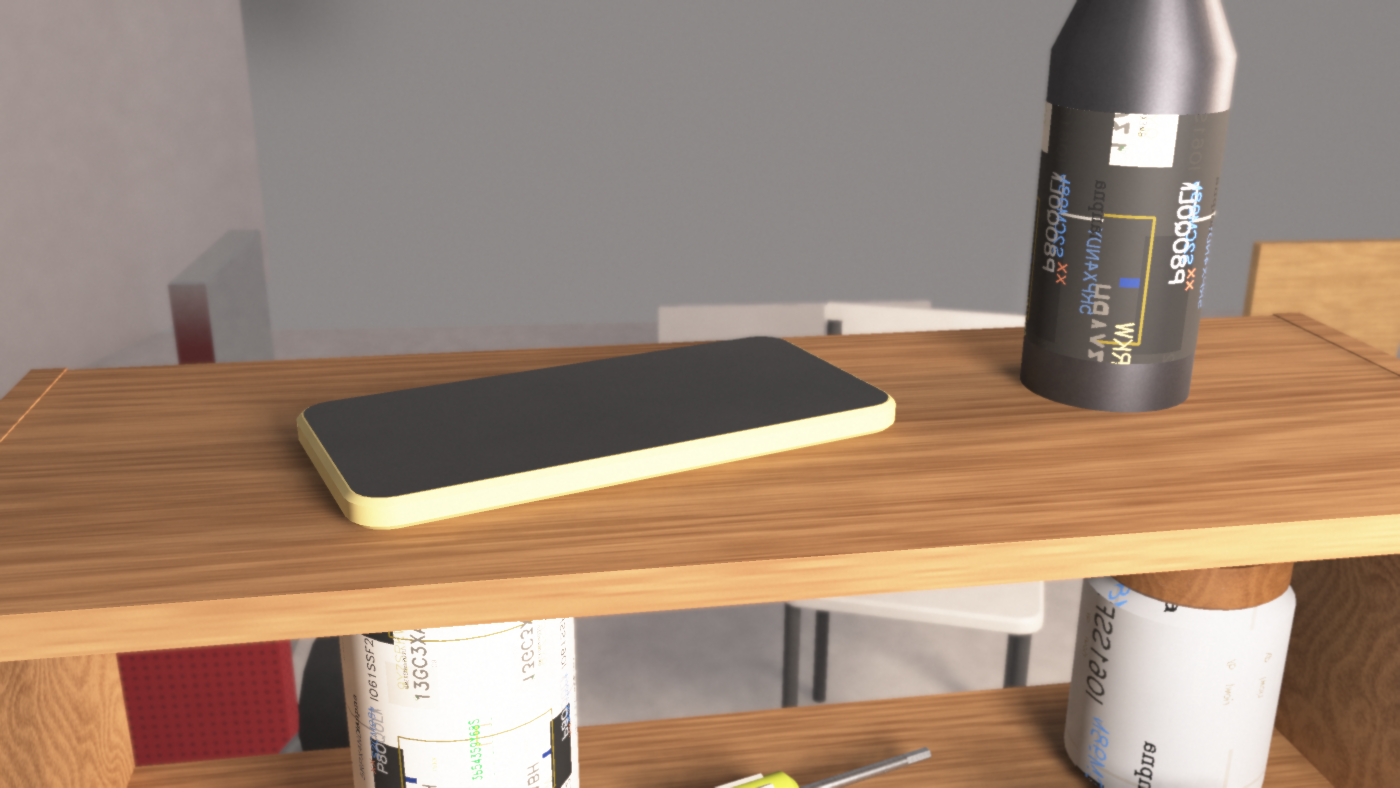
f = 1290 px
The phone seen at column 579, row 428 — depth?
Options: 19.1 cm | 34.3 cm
34.3 cm
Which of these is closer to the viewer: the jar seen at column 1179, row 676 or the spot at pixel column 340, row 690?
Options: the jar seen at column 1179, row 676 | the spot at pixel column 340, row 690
the jar seen at column 1179, row 676
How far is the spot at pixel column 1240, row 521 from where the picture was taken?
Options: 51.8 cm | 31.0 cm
31.0 cm
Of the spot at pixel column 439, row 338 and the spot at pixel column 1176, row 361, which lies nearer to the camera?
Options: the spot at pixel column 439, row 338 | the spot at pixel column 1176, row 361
the spot at pixel column 1176, row 361
